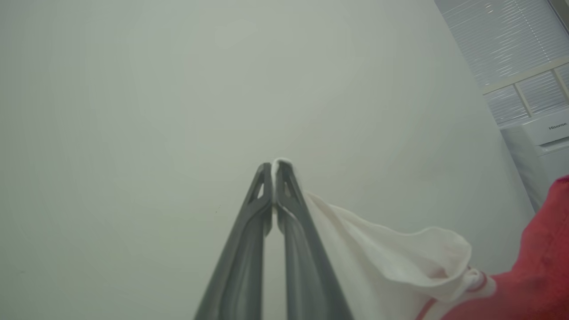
point x=202, y=120 camera range: 56.1 cm
point x=202, y=120 → point x=336, y=149 length: 37.3 cm
which farther point x=377, y=54 vs point x=77, y=107: point x=377, y=54
